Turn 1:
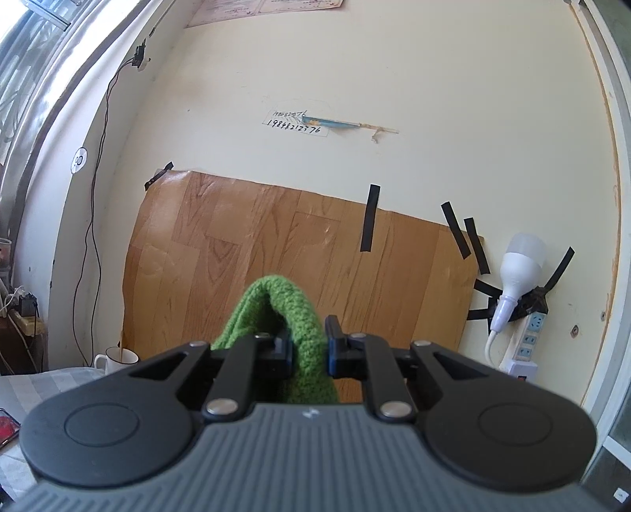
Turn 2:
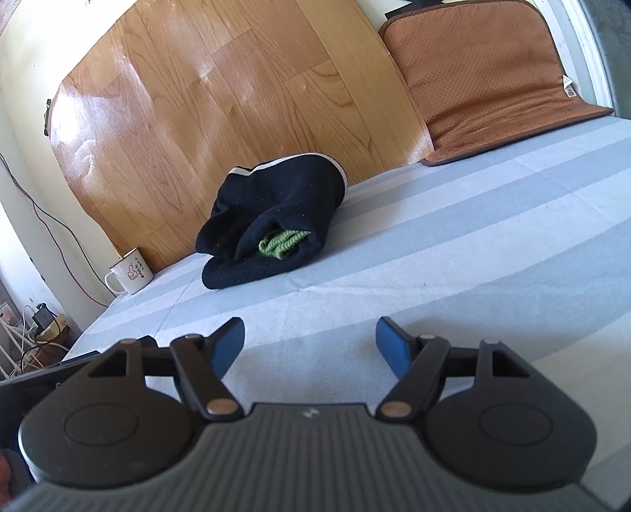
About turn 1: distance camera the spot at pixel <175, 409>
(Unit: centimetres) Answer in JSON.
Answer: {"answer_cm": 5.2}
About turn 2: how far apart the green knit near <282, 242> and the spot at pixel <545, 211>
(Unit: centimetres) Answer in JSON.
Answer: {"answer_cm": 23.1}
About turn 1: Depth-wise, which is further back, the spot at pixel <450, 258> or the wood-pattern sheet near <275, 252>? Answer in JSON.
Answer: {"answer": "wood-pattern sheet near <275, 252>"}
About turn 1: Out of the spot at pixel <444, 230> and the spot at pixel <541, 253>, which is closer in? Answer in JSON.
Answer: {"answer": "spot at pixel <541, 253>"}
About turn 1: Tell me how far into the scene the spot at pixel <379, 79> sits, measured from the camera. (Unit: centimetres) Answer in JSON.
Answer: {"answer_cm": 60.5}
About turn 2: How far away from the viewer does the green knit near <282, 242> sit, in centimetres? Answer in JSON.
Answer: {"answer_cm": 28.5}
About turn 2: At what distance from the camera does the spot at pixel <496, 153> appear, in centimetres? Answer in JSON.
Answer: {"answer_cm": 28.0}
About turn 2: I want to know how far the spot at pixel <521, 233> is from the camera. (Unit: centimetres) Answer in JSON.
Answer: {"answer_cm": 14.7}
